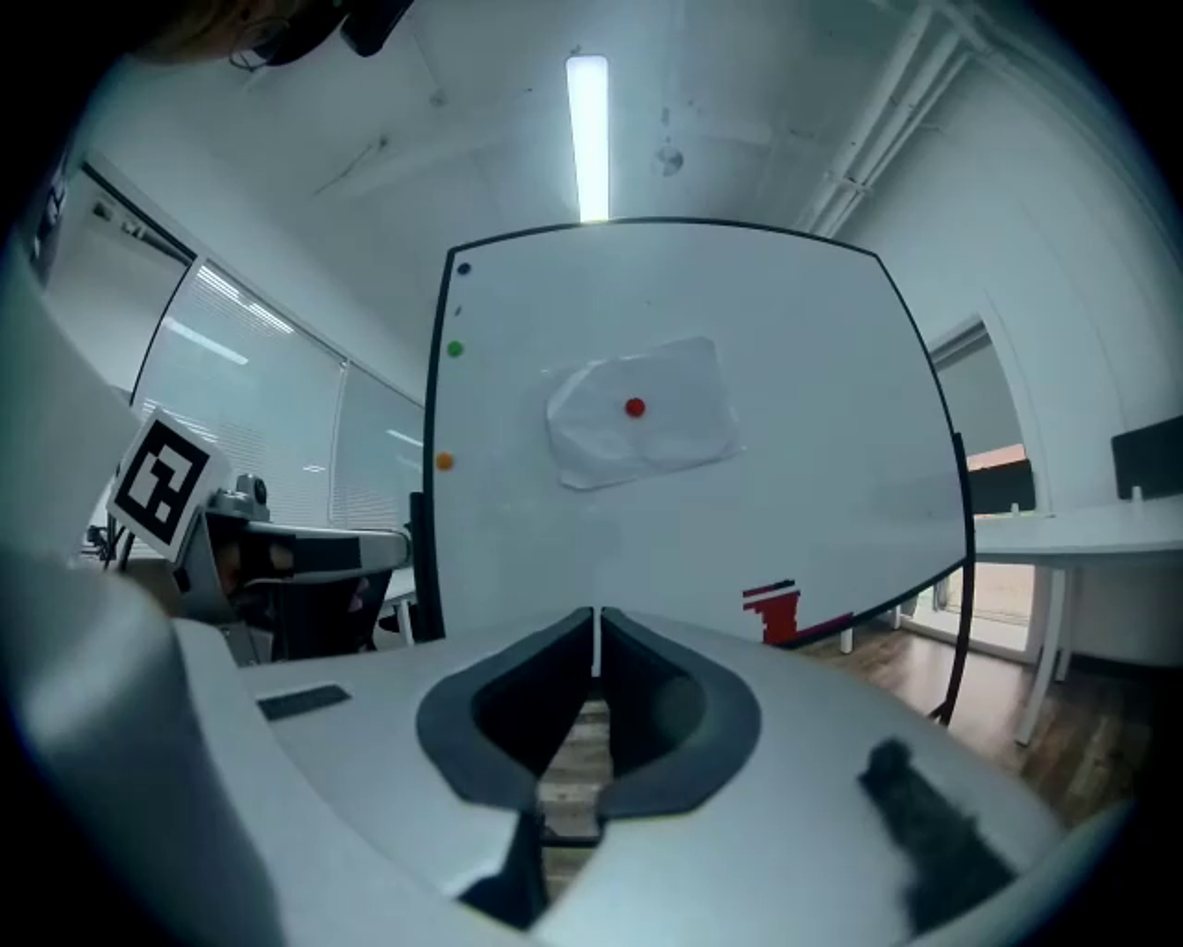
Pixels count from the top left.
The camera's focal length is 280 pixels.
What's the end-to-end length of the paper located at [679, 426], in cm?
close to 29.6 cm

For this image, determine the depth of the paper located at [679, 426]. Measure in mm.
Maybe 423 mm.

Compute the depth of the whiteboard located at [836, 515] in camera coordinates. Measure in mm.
Close to 390 mm.

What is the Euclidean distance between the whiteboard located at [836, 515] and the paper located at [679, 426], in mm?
Somewhere around 319 mm.

